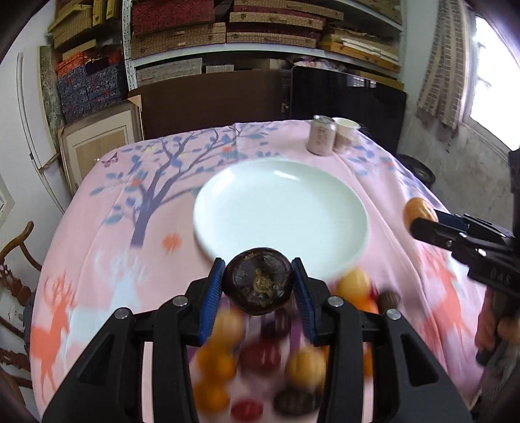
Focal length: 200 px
Query: At what distance from the camera does the orange fruit located at (418, 207) appear?
Result: I'd estimate 0.13 metres.
Query: At what distance from the camera does the pink deer-print cloth located at (123, 247) appear?
Result: I'd estimate 0.26 metres.
Query: At what distance from the camera does the white oval plate located at (291, 207) appear?
Result: I'd estimate 0.32 metres.
Query: At what distance from the camera does the dark fruit located at (259, 278) appear?
Result: I'd estimate 0.10 metres.
Query: How wide is the dark fruit located at (259, 278), so I know how far to open the claw?
Result: Looks like 0.04 metres.
Query: If you stretched a string from the pink deer-print cloth located at (123, 247) straight to the white oval plate located at (291, 207), how long would it be?
Result: Somewhere around 0.28 metres.
